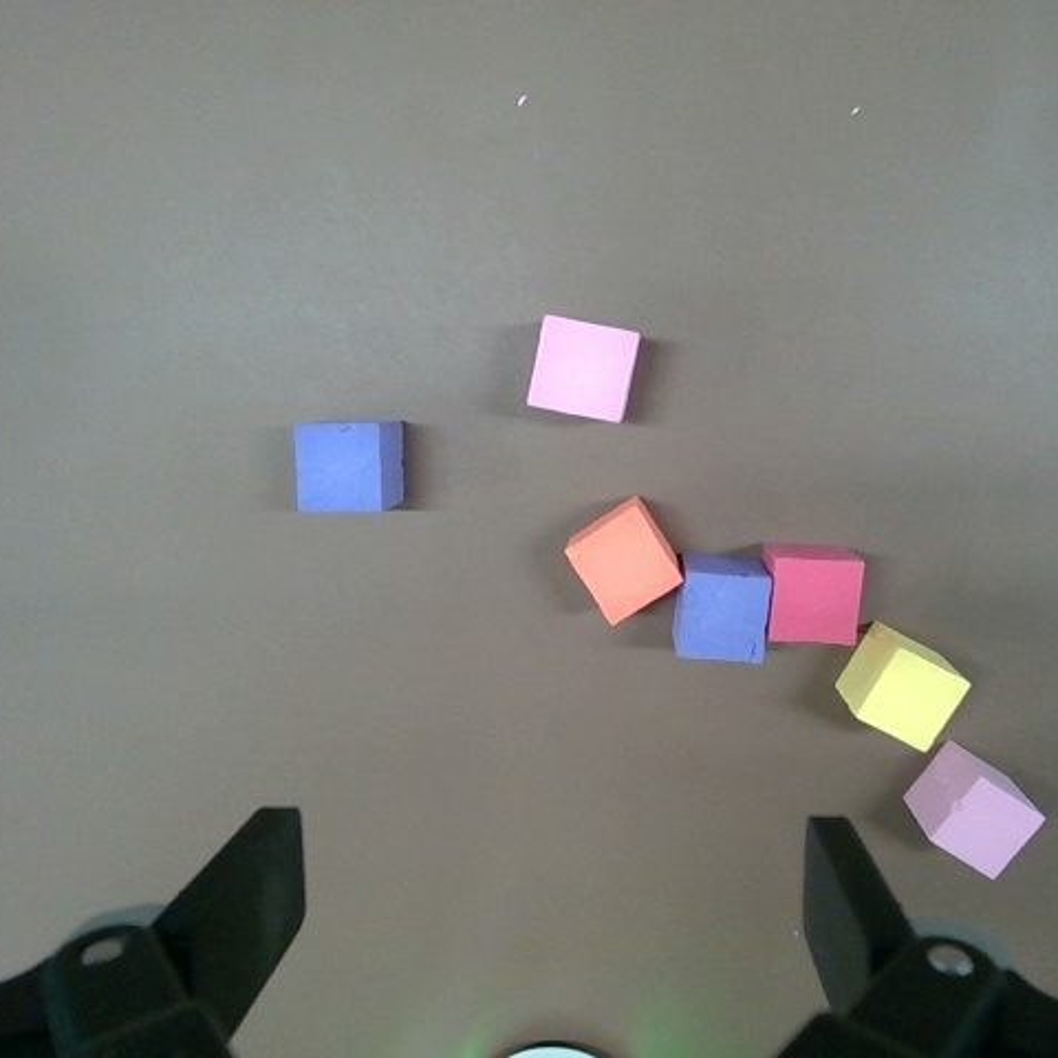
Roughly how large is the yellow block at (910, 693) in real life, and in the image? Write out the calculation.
Physical size ≈ 7.9 cm
Endpoints: (851, 657), (948, 717)
Apparent size = √((948 - 851)² + (717 - 657)²) = 114 px
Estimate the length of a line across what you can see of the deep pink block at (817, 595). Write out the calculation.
Physical size ≈ 5.8 cm
Endpoints: (774, 595), (860, 595)
Apparent size = 860 - 774 = 86 px
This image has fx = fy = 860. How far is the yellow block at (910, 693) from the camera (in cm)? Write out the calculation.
Depth = focal length · physical size / apparent size = 860 · 7.9 / 114 = 59.6 cm
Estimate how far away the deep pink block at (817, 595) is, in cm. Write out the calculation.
Depth = focal length · physical size / apparent size = 860 · 5.8 / 86 = 58.0 cm
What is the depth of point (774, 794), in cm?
67.3
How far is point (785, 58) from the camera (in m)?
0.573
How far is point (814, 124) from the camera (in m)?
0.581
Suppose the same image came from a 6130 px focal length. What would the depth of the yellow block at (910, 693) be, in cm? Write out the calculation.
Depth = focal length · physical size / apparent size = 6130 · 7.9 / 114 = 424.8 cm
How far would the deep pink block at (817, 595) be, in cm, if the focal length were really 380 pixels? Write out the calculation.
Depth = focal length · physical size / apparent size = 380 · 5.8 / 86 = 25.6 cm
